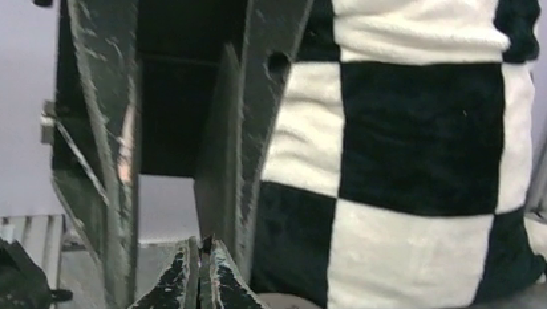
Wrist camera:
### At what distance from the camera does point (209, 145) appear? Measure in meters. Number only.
0.198

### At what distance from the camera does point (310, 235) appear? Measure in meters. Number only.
0.601

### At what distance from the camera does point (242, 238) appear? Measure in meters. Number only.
0.165

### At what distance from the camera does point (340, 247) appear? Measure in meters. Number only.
0.595

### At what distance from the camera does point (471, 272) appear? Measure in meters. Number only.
0.613

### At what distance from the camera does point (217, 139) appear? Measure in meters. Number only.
0.189

